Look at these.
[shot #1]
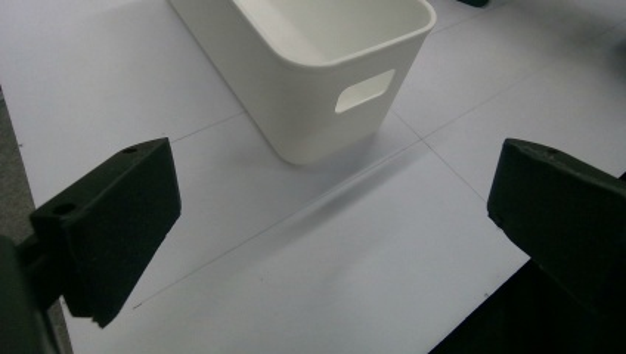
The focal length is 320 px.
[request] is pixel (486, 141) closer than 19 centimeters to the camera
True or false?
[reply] False.
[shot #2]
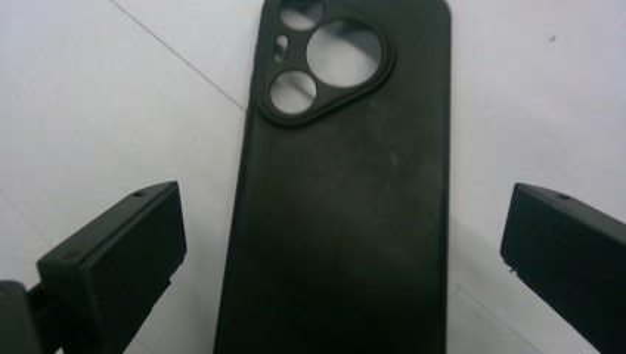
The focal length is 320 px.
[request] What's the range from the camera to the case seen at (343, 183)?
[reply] Approximately 12.1 centimeters.
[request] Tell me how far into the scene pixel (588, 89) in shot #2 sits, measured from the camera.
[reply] Close to 12.7 centimeters.
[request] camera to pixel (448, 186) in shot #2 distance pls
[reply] It's roughly 12.0 centimeters from the lens.
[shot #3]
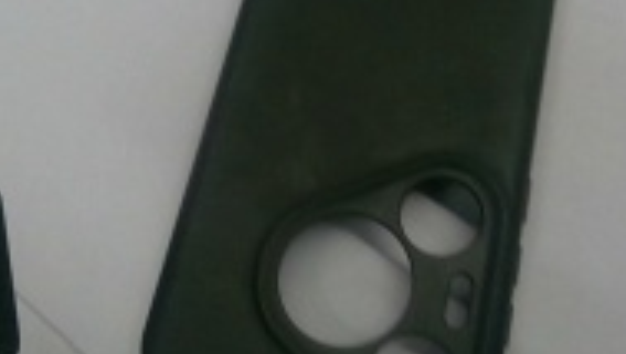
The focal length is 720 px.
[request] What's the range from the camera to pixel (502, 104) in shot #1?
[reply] Close to 28.0 centimeters.
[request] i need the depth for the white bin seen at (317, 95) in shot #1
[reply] Around 16.0 centimeters.
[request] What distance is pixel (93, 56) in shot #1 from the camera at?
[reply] It's roughly 26.4 centimeters from the lens.
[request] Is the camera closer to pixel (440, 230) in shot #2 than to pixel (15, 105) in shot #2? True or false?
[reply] True.
